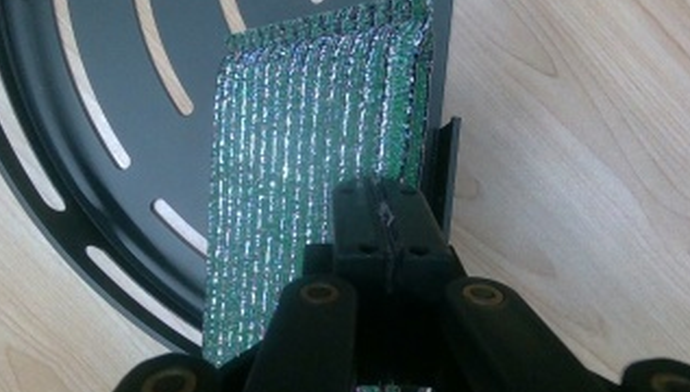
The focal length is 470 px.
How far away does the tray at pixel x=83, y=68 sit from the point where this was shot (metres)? The camera is 0.221 metres from the tray at pixel x=83, y=68.
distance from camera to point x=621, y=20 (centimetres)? It's about 21.9 centimetres away.
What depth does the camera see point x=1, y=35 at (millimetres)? Somewhere near 218 millimetres.
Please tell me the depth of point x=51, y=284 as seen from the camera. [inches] Depth: 8.9 inches.
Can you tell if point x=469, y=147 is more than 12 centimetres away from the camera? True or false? true
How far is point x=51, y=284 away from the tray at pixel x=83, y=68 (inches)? approx 4.2 inches
